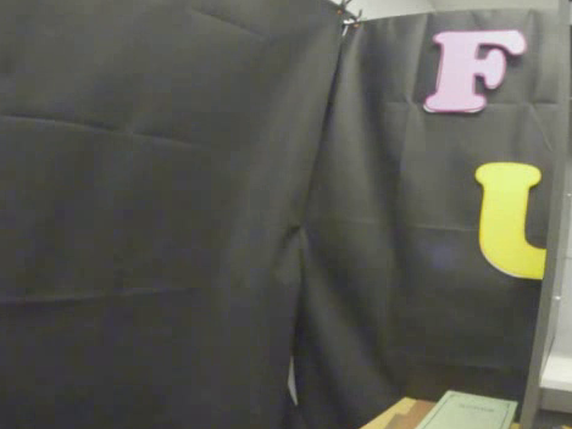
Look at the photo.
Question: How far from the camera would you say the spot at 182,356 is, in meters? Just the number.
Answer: 0.916

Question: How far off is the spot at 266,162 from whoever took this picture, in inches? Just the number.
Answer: 38.2

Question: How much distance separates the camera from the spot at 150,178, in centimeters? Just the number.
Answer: 89.5

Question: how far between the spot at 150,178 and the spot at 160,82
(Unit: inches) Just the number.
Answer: 10.1

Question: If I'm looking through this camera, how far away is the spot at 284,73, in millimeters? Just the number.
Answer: 993

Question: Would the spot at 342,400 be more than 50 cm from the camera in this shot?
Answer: yes

